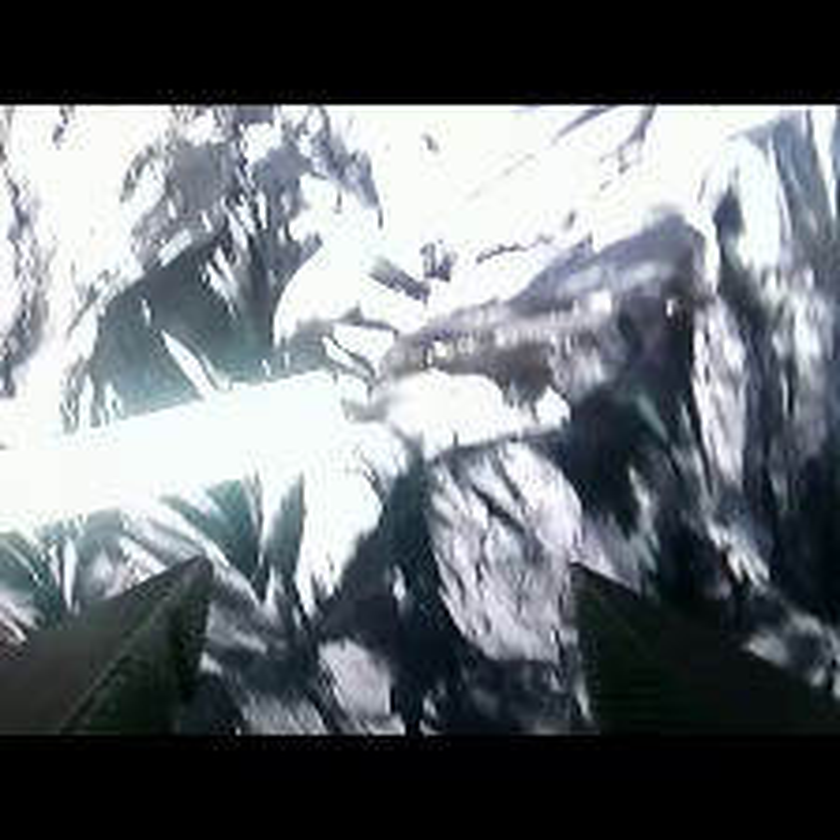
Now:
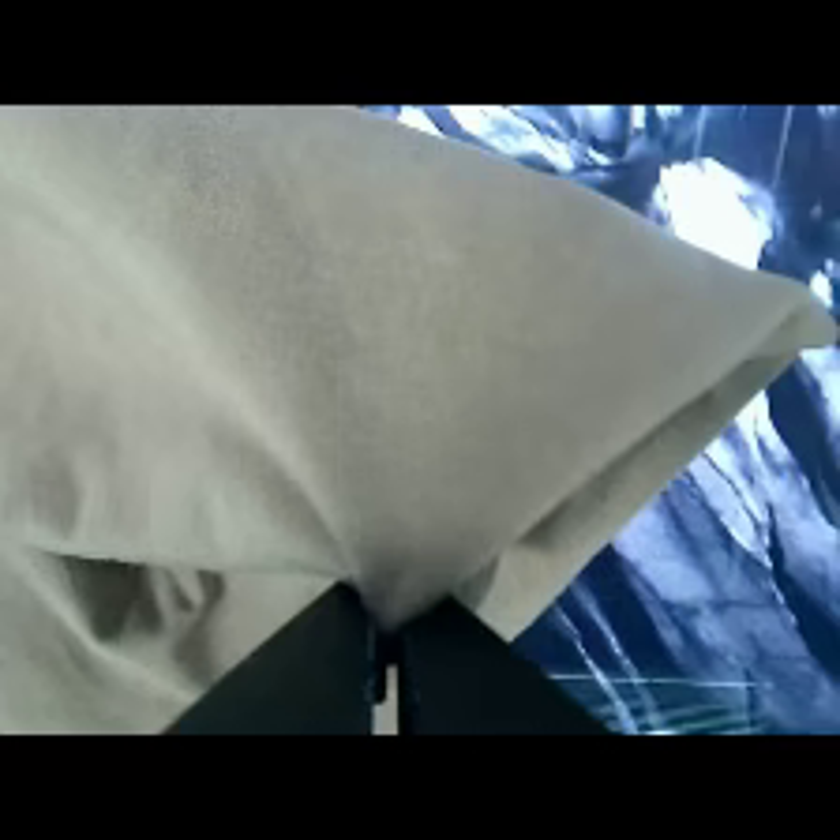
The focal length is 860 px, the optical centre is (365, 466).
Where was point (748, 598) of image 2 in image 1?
out of view
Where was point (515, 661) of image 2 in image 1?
on the gripper
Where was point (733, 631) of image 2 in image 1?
out of view
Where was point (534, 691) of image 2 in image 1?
on the gripper
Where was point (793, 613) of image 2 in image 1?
out of view
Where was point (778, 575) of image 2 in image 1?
out of view
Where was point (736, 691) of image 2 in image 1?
out of view
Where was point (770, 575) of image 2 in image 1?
out of view
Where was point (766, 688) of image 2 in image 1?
out of view
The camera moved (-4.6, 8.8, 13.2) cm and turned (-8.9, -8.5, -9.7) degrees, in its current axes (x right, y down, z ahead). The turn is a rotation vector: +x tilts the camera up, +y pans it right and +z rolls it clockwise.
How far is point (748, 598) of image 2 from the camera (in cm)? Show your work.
Match in image 1: out of view, so can't triangulate
Estimated depth ≈ 24.1 cm
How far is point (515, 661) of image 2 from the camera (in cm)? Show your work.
Match in image 1: it moves with the camera, so can't triangulate
Estimated depth ≈ 11.8 cm
